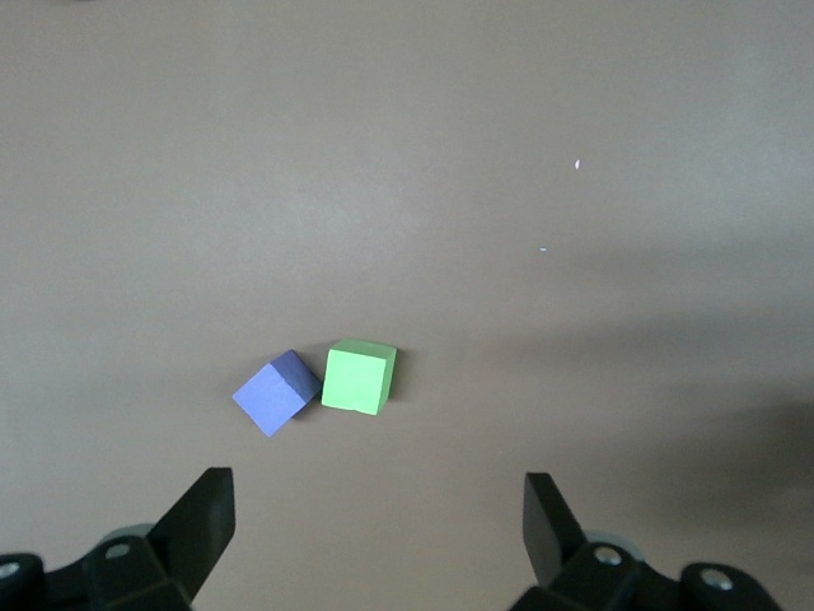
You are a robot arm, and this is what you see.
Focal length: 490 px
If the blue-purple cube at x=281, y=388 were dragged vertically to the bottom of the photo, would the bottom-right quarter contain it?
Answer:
no
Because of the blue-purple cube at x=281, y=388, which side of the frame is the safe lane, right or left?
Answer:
right
